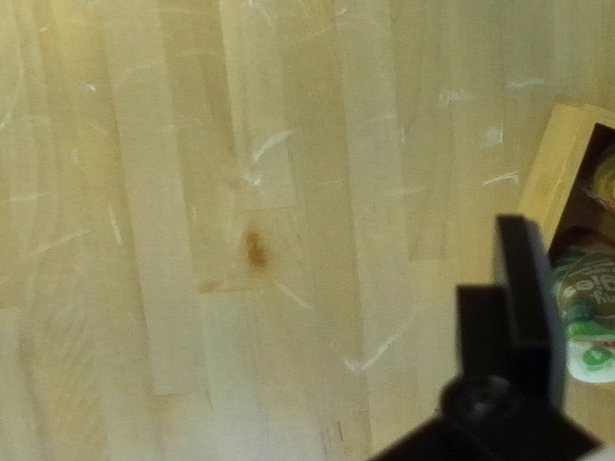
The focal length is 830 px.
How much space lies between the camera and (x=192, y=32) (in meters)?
0.422

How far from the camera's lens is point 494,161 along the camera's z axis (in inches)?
17.06

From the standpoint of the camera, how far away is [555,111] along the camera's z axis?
418 mm

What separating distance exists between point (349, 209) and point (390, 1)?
10.8 cm

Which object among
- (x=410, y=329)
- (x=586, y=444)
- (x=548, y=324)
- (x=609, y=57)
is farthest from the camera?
(x=410, y=329)

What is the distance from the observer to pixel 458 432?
0.109 metres

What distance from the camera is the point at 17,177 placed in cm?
43.9

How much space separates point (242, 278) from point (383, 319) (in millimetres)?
78

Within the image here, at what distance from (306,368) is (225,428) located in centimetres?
5.5

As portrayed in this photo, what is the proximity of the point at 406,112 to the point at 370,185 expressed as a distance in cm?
4.3

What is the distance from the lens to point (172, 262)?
448 millimetres

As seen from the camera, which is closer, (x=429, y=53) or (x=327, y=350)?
(x=429, y=53)

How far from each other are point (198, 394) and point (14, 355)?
95mm

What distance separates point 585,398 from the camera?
46.4cm

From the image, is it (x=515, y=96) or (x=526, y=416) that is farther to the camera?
(x=515, y=96)

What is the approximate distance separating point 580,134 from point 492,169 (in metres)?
0.068

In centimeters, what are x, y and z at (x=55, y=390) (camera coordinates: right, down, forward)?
(-13.0, 8.4, 46.3)

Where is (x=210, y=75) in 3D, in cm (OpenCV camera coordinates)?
(-4.6, -7.7, 42.7)

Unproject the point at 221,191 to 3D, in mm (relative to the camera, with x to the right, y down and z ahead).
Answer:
(-42, -20, 439)

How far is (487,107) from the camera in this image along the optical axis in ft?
1.401

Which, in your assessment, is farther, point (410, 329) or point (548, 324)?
point (410, 329)

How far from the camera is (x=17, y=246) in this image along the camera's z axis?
0.447 meters

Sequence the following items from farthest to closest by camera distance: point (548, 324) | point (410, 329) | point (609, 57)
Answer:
1. point (410, 329)
2. point (609, 57)
3. point (548, 324)
